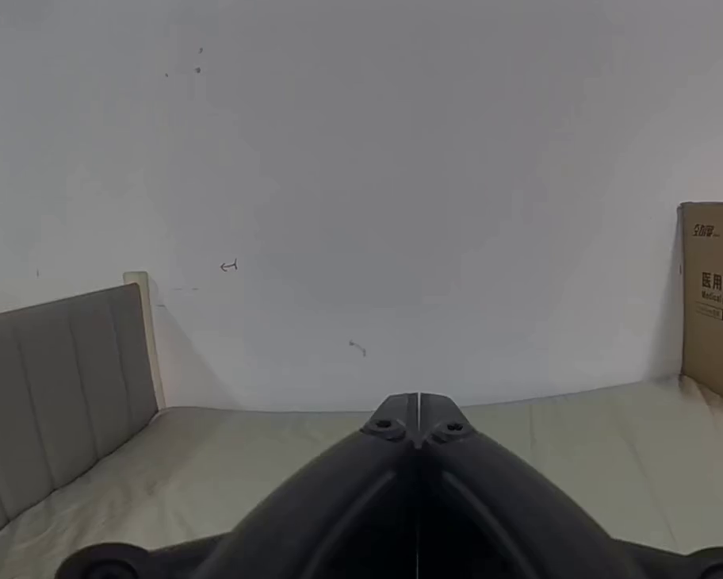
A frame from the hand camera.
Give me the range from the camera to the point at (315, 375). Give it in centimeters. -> about 121.6 centimeters
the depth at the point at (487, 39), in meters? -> about 1.029 meters
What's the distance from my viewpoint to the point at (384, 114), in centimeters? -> about 109.2 centimeters
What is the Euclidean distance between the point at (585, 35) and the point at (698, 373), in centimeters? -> about 101.3 centimeters
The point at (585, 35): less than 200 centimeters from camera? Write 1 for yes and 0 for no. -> 1
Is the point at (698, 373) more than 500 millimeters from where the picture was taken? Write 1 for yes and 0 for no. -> 1
